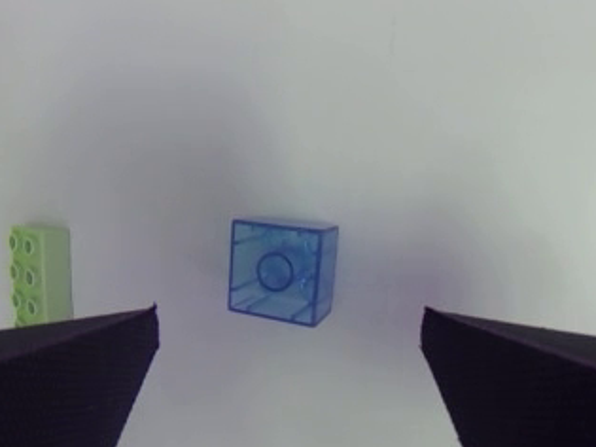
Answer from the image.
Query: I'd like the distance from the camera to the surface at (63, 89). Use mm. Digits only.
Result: 196
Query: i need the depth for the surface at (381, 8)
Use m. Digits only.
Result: 0.137
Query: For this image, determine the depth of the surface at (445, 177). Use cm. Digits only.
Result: 13.6
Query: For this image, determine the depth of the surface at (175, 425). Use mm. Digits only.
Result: 186
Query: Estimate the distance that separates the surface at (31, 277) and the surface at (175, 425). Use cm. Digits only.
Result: 10.3
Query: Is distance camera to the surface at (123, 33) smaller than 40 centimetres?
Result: yes
